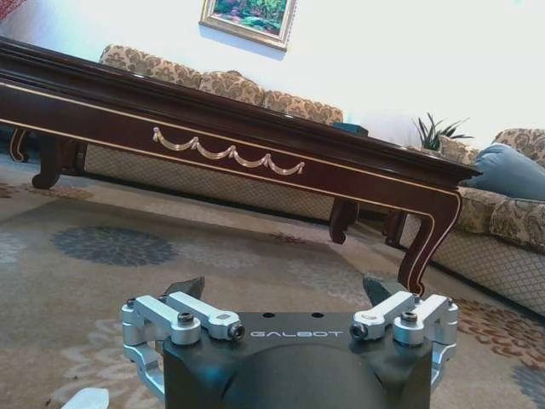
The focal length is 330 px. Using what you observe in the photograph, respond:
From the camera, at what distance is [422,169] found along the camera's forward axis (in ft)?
3.669

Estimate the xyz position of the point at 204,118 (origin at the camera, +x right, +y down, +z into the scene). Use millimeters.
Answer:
(-179, -254, 952)

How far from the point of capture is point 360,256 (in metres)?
1.683

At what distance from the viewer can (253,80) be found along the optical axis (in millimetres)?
3021

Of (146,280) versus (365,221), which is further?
(365,221)

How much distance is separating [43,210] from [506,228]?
1837 millimetres

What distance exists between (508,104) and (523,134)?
1.387 m

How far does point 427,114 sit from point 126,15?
290.7 cm

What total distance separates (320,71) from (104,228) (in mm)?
2588

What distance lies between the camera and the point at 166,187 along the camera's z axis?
2135mm

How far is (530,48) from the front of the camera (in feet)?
10.187

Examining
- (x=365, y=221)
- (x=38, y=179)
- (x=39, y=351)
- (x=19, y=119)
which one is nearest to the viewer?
(x=39, y=351)

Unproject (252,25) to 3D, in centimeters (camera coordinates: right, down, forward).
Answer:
(-13.2, -159.8, 292.9)

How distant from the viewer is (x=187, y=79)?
8.658 feet

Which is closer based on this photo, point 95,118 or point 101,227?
point 95,118

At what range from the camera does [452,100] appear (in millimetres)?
3408

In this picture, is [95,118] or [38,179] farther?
[38,179]

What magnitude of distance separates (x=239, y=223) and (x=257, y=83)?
1.718m

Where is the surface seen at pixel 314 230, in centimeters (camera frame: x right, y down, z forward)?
(30.1, 15.1, 213.2)

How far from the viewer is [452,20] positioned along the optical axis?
3.266 metres

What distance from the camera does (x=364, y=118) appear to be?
326.6 cm

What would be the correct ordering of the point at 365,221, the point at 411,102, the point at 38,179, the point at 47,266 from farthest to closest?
the point at 411,102
the point at 365,221
the point at 38,179
the point at 47,266

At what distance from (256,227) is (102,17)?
7.505 ft
